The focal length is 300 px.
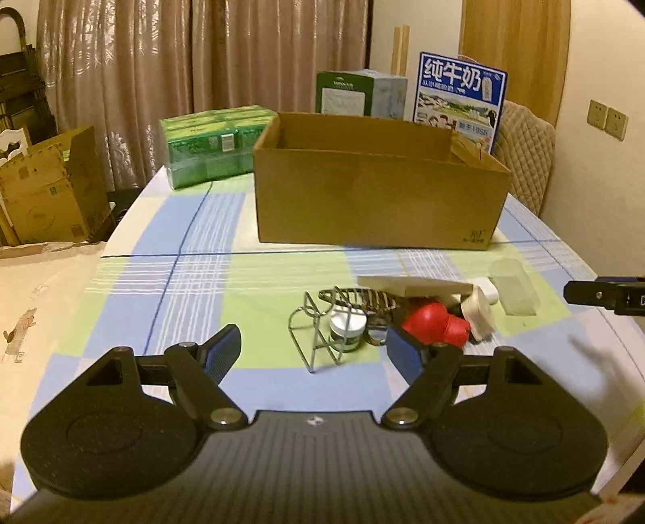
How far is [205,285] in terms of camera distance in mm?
326

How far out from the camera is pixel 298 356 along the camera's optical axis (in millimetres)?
259

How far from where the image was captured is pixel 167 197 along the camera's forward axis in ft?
1.61

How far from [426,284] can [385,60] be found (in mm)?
1226

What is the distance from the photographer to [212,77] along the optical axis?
1226 mm

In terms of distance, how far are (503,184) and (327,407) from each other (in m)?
0.34

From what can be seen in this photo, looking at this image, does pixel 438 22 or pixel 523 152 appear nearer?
pixel 438 22

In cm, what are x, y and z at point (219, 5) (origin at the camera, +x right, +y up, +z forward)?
(-46.0, 120.1, 101.1)

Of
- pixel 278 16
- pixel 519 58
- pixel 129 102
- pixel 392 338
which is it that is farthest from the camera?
pixel 129 102

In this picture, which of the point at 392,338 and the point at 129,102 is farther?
the point at 129,102

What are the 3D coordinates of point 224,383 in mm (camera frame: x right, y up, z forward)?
(-76, -107, 229)

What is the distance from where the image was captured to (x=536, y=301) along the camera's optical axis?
0.32 metres

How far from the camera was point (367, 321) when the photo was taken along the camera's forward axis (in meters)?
0.26

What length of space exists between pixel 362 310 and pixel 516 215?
0.46 meters

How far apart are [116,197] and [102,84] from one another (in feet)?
2.15

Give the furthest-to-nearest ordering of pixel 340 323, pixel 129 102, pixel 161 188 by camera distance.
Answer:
pixel 129 102, pixel 161 188, pixel 340 323

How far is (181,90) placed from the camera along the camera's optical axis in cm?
124.7

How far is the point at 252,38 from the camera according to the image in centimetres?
119.0

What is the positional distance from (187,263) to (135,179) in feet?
5.00

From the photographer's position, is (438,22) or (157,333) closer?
(157,333)

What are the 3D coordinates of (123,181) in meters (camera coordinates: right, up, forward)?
(-1.134, 0.446, 1.482)

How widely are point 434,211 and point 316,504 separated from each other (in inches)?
14.64

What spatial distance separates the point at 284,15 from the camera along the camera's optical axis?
1102 millimetres
